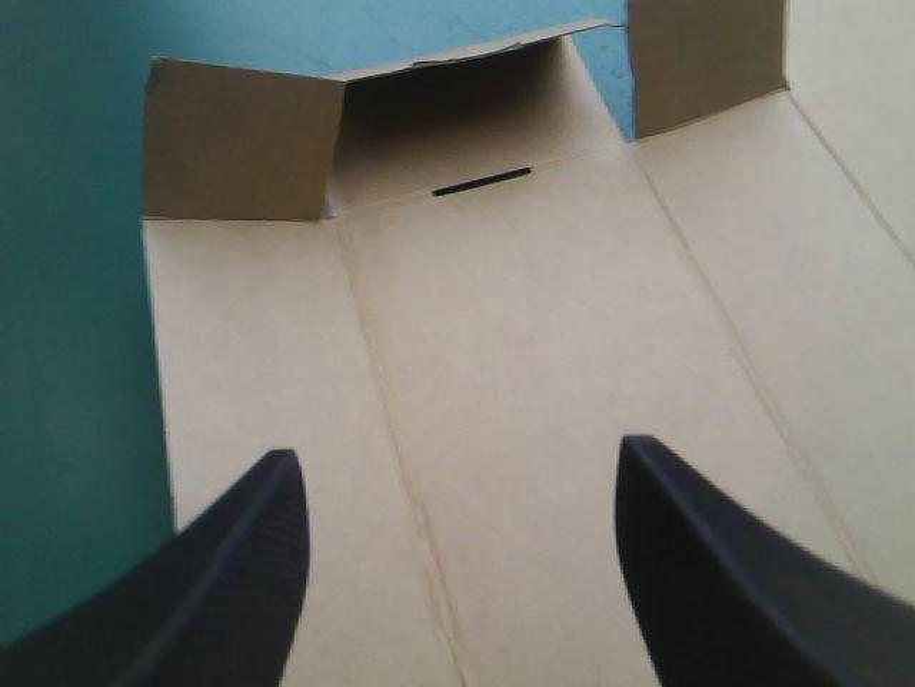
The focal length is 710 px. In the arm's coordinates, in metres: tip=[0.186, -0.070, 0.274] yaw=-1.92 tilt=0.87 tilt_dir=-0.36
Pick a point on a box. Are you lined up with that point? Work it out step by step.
Box: pixel (543, 329)
Going straight down, the gripper lands at: (456, 618)
Error right in the image ≈ 0.049 m
Error up in the image ≈ 0.135 m
Image right, in the arm's axes = (cos(yaw), sin(yaw)) = (cos(-1.92), sin(-1.92)) = (-0.342, -0.940)
Image up, in the arm's axes = (-sin(yaw), cos(yaw)) = (0.940, -0.342)
Move = error right × image right + error up × image up = 0.049 × (-0.342, -0.940) + 0.135 × (0.940, -0.342) = (0.110, -0.092) m
New position = tip + move = (0.186, -0.070) + (0.110, -0.092) = (0.296, -0.162) m
Length of the move = √(0.110² + (-0.092)²) = 0.143 m
Lined up (within 0.02 m)? 0.143 ≥ 0.02, so no
